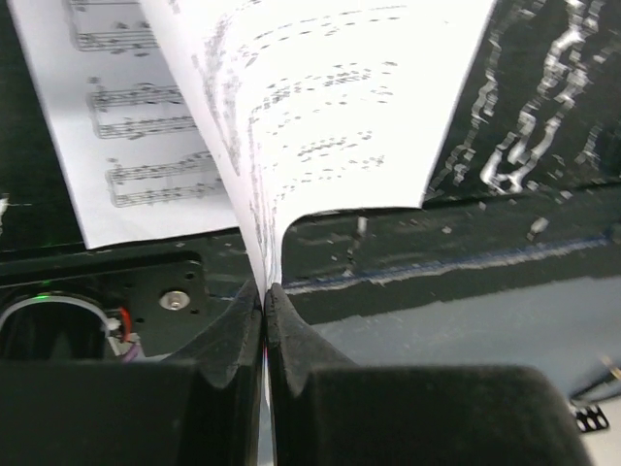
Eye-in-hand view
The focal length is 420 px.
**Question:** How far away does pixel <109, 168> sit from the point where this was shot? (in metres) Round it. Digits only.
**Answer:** 0.21

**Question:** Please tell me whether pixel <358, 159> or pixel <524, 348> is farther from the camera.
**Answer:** pixel <524, 348>

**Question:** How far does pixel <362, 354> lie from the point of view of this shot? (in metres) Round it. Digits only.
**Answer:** 0.44

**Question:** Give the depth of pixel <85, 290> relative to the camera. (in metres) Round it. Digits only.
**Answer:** 0.25

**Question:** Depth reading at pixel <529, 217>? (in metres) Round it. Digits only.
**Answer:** 0.35

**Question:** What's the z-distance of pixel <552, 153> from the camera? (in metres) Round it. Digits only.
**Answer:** 0.30

